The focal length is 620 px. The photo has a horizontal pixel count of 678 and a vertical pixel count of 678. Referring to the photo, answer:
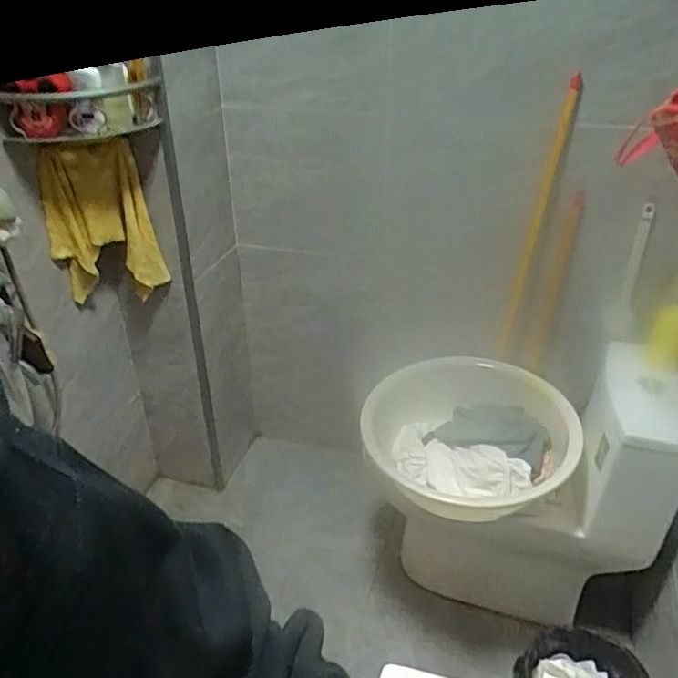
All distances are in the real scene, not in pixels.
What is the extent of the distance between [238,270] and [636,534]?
47.74 inches

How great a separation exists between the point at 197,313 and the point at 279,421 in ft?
1.71

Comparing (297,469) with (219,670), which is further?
(297,469)

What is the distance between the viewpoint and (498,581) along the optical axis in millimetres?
1509

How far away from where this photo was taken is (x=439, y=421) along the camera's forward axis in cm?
143.6

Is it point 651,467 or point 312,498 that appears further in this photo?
point 312,498

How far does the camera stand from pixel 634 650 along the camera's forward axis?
124.9 cm

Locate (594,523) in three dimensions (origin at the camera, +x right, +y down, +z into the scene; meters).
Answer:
(0.539, 0.389, 1.308)

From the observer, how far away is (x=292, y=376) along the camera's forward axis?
6.455 ft

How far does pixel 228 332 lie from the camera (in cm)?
179.2

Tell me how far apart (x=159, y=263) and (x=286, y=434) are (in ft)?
2.39

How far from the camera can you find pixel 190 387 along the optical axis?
5.683 ft

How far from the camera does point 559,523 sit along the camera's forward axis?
4.390ft

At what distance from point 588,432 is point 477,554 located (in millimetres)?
419

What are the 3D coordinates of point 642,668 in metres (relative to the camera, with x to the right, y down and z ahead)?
(0.588, 0.638, 1.202)

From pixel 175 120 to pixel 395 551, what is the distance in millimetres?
1241

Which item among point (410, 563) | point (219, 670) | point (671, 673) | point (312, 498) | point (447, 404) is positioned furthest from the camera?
point (312, 498)

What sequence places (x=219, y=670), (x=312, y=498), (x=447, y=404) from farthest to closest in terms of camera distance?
1. (x=312, y=498)
2. (x=447, y=404)
3. (x=219, y=670)

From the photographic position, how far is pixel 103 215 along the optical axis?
4.713 feet

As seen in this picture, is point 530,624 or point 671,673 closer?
point 671,673

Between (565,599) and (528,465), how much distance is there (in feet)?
1.26

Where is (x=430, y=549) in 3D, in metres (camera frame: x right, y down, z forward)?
(0.235, 0.539, 1.592)

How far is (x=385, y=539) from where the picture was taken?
1692mm
